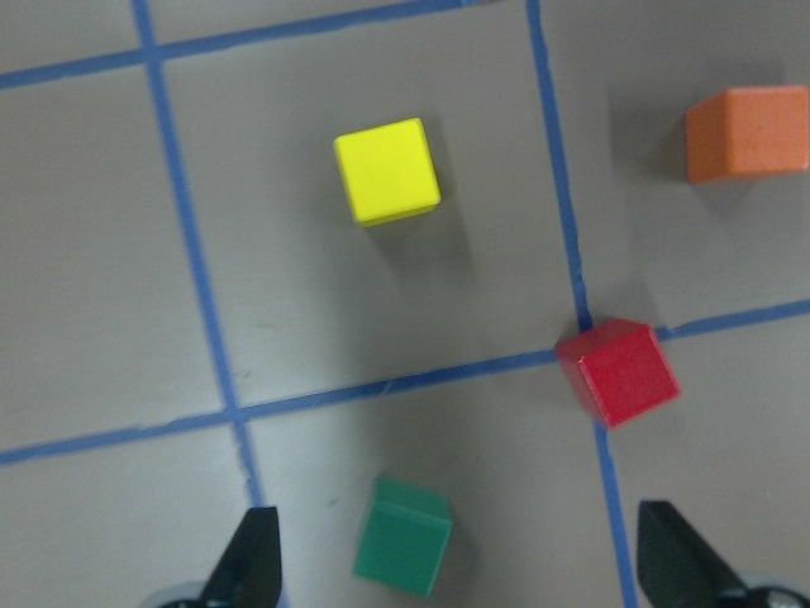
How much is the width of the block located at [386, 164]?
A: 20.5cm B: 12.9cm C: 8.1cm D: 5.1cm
D

